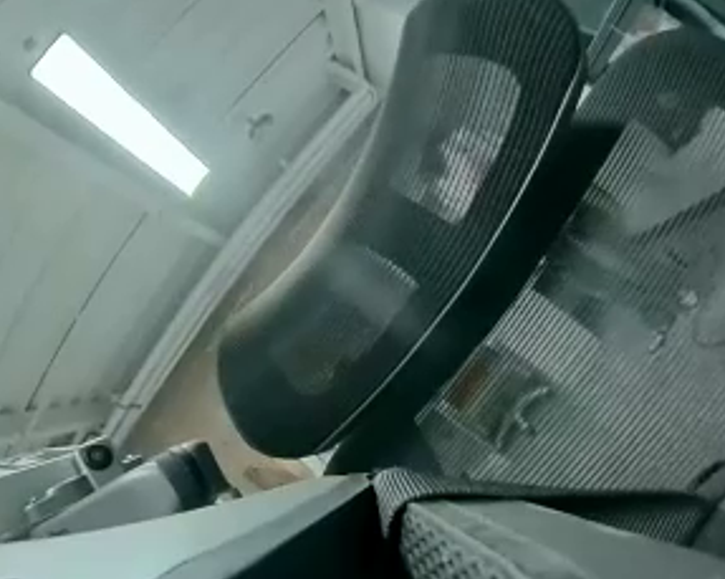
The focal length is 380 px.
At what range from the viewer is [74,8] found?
3.922 feet

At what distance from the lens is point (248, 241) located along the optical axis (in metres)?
2.939

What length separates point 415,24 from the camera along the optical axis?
0.764 feet

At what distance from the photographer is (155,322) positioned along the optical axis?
314.3cm

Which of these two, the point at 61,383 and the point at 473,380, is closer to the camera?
the point at 473,380

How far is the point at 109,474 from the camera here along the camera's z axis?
0.639 ft

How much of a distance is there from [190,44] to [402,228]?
7.424 ft

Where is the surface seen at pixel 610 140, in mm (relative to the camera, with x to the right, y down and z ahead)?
(187, -114, 248)

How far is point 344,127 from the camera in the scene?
307.9 centimetres

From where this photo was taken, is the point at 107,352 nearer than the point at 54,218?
No

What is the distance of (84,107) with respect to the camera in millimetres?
1255

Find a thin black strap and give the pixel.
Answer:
[577, 509]

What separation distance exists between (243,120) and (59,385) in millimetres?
2488

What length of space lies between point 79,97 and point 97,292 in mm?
1569

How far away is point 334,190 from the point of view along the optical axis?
127.94 inches

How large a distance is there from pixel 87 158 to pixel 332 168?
206.0 cm

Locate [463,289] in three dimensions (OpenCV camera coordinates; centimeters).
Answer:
(6.6, 0.0, 24.4)

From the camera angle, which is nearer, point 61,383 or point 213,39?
point 213,39
